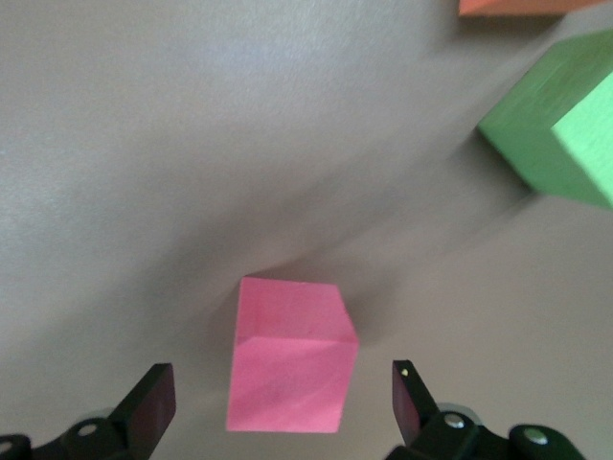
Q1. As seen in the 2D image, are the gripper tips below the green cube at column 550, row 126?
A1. yes

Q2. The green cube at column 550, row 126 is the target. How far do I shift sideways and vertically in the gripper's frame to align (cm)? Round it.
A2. right by 11 cm and up by 10 cm

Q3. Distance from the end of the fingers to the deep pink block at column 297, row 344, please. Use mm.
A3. 14 mm

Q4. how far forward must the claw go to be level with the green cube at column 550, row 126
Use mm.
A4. 5 mm

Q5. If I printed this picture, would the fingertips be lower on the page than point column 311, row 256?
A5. yes

